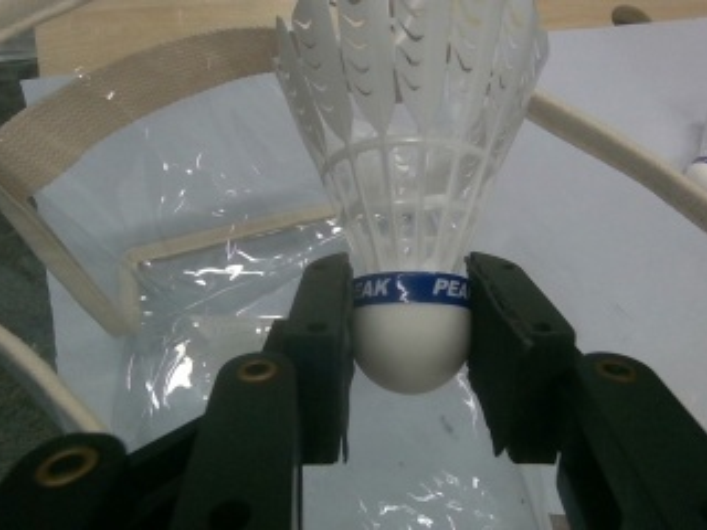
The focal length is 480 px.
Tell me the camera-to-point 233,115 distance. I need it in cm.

34.5 centimeters

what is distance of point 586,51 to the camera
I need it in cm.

43.1 centimeters

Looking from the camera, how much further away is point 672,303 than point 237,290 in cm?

5.0 centimeters

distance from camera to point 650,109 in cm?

42.1 centimeters

